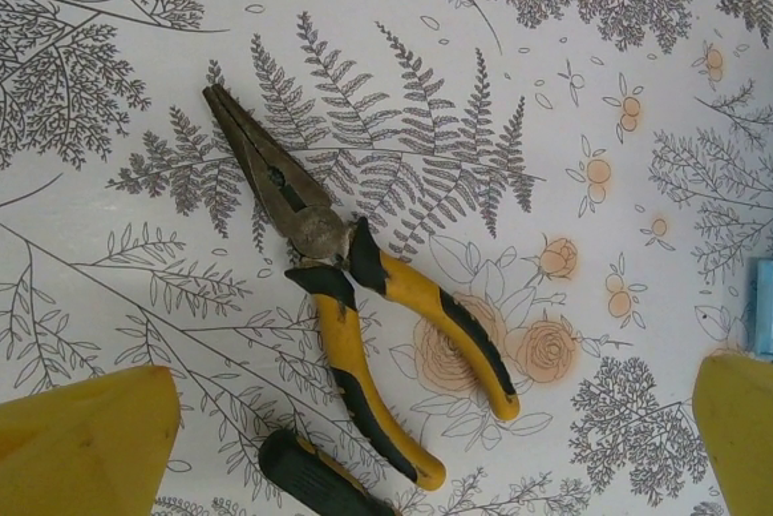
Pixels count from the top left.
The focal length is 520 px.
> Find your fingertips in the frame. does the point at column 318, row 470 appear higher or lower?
lower
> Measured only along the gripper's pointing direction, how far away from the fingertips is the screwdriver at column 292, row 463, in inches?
1.7
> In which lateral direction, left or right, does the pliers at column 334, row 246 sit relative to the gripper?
left
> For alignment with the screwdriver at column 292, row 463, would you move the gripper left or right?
left
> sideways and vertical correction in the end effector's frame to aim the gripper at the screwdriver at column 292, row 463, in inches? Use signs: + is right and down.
(-1.8, 3.1)
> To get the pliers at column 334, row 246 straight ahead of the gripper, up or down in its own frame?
down
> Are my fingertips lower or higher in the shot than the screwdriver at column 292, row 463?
higher
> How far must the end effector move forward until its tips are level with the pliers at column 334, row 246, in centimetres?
8.5
